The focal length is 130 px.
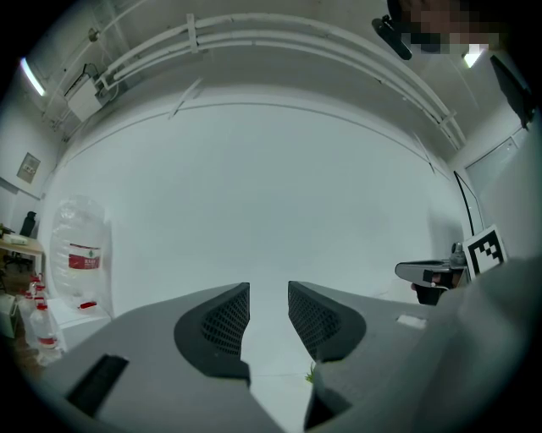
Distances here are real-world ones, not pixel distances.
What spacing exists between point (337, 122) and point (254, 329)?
1210 mm

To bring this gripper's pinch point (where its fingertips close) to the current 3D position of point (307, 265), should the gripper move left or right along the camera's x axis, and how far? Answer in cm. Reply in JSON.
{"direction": "right", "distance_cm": 12.2}

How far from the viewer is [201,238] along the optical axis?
42.5cm

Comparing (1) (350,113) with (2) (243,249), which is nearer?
(2) (243,249)

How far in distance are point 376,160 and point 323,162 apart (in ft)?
1.383

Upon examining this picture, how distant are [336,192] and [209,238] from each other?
1.807 ft

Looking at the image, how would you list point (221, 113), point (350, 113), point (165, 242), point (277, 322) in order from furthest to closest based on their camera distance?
1. point (350, 113)
2. point (221, 113)
3. point (165, 242)
4. point (277, 322)

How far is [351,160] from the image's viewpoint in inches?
23.55

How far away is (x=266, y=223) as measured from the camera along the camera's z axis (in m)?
0.460

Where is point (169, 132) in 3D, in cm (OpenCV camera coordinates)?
(-62.4, -52.3, 58.0)

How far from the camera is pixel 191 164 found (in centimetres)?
51.5

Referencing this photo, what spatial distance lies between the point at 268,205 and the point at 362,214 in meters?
0.418

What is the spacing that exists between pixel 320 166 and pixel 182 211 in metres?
0.636

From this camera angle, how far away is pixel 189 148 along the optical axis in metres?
0.544

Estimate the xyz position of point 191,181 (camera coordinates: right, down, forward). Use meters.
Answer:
(-0.341, -0.153, 0.489)

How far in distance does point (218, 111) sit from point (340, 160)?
0.796m

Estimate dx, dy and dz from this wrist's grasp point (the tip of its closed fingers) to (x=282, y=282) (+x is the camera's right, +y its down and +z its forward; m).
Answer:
(0.031, 0.169, 0.294)

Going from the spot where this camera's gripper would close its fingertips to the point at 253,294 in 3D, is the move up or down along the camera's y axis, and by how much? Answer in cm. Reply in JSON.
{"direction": "down", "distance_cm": 20.7}

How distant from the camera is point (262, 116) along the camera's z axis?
25.53 inches

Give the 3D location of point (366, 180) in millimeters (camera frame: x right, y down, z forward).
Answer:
(498, -190, 566)

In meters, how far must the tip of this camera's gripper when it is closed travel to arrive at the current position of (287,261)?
0.335

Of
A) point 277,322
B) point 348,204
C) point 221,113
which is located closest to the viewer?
point 277,322

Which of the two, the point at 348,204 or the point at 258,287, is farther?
the point at 348,204

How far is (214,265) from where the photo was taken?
1.320 feet

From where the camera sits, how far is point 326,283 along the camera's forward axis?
0.410 m

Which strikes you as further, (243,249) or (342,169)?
(342,169)

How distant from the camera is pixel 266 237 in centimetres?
44.5
